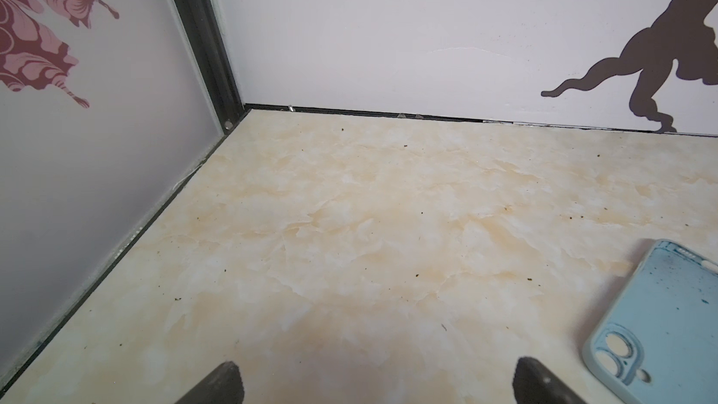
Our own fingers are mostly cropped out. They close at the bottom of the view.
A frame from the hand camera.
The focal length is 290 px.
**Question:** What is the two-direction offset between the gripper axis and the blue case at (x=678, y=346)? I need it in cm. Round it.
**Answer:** right by 20 cm, then down by 7 cm

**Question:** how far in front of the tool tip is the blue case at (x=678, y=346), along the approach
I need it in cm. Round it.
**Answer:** 7 cm

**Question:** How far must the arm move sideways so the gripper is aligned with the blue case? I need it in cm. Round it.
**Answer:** right by 20 cm

